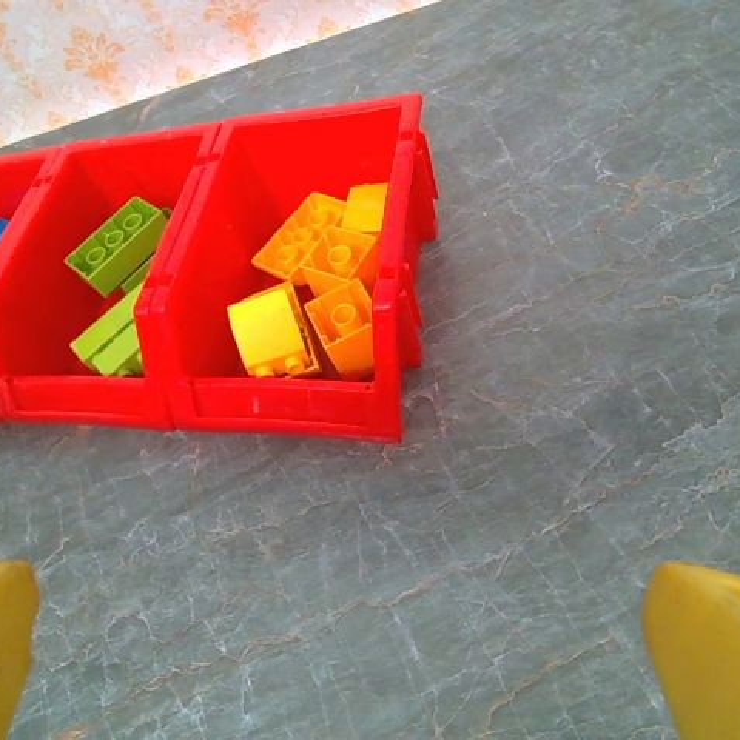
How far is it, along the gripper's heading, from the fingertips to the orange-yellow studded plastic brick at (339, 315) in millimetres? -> 219 millimeters
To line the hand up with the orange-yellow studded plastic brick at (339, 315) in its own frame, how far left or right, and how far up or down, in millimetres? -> left by 1 millimeter; down by 39 millimeters
